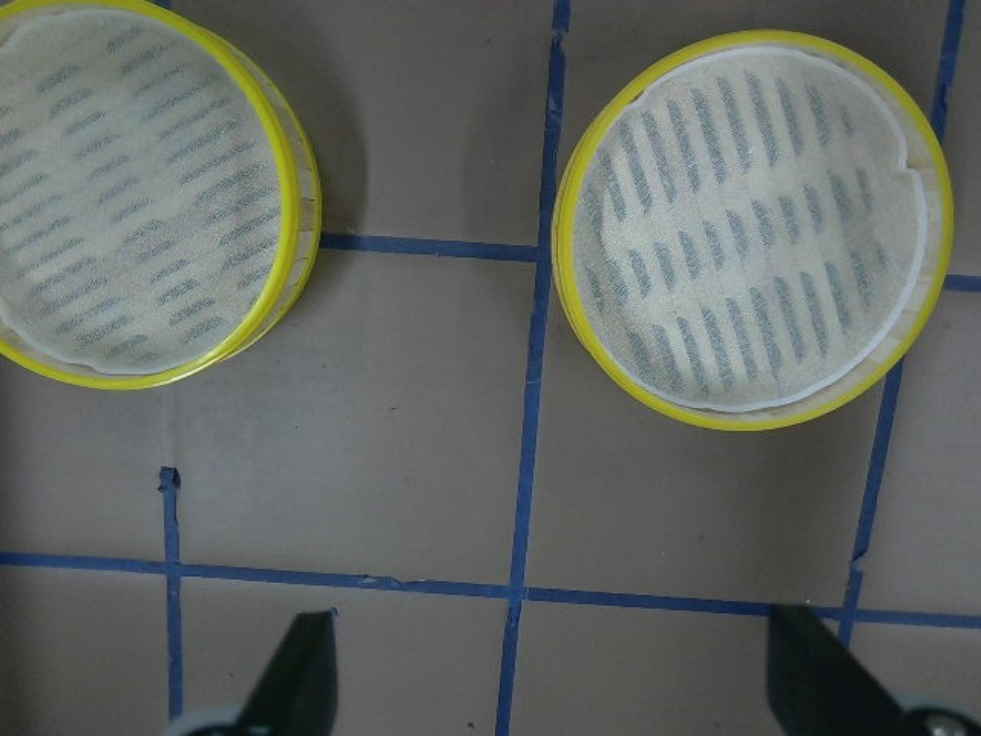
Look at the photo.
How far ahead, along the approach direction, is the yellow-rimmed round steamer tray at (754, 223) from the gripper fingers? approx. 29.2 centimeters
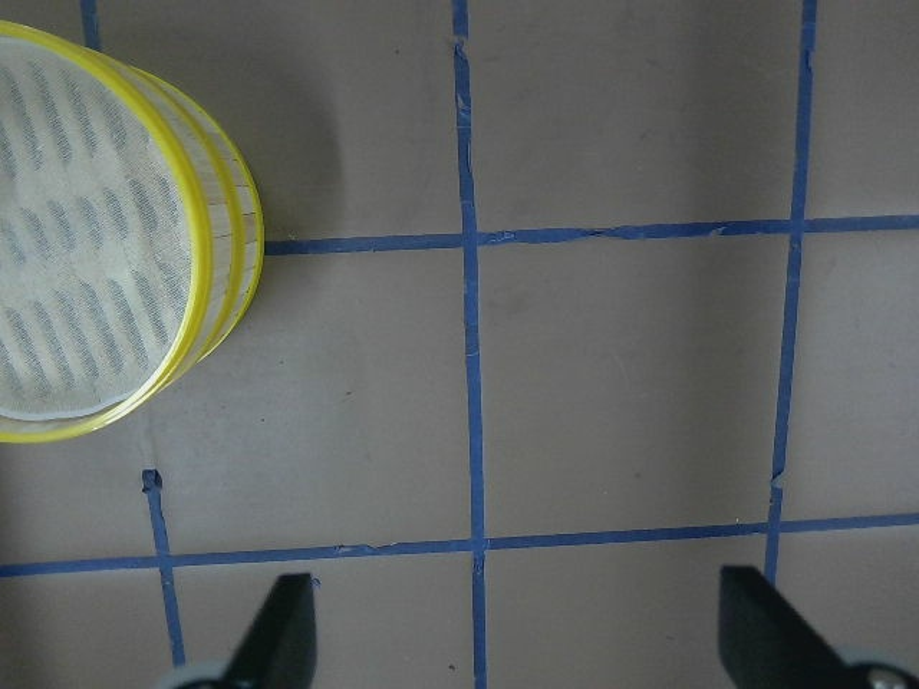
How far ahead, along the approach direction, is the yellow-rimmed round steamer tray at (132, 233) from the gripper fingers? approx. 23.2 centimeters
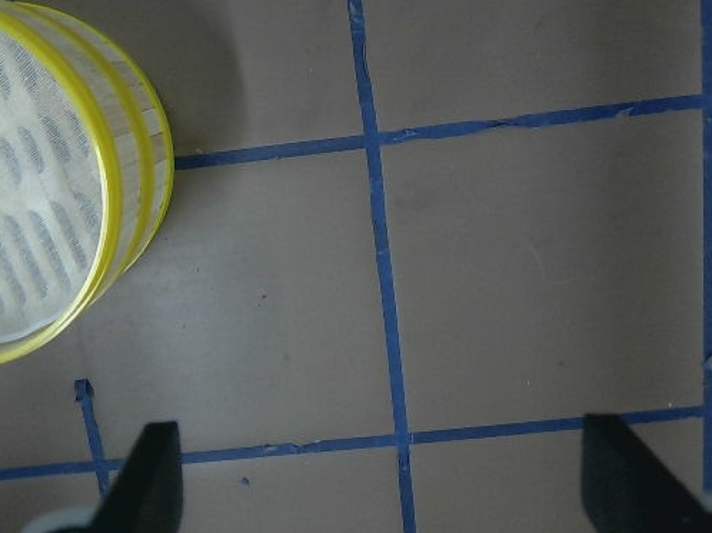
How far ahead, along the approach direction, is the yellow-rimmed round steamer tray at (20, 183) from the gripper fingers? approx. 25.0 centimeters
